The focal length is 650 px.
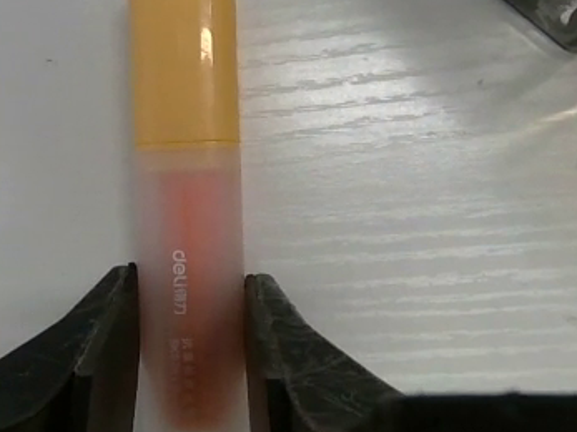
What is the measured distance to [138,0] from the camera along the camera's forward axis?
138 mm

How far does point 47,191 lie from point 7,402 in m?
0.085

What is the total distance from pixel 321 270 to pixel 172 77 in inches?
2.16

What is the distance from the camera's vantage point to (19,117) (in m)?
0.150

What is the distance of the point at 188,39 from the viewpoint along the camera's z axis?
0.136 meters

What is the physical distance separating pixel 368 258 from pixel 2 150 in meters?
0.090

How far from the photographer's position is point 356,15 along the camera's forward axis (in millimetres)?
153

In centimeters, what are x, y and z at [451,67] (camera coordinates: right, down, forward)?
(3.7, -3.4, 15.3)

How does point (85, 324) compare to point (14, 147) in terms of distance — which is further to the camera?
point (14, 147)

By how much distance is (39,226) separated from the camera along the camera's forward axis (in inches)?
5.88

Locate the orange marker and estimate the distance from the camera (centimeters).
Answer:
(183,138), 13.6 centimeters

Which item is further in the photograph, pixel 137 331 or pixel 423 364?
pixel 423 364

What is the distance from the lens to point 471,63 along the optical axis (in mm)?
153

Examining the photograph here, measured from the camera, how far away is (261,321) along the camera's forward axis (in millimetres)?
109

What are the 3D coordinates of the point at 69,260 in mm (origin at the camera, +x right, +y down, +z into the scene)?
(-52, 10, 149)

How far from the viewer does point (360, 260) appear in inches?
5.97

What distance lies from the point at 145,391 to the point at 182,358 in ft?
0.041
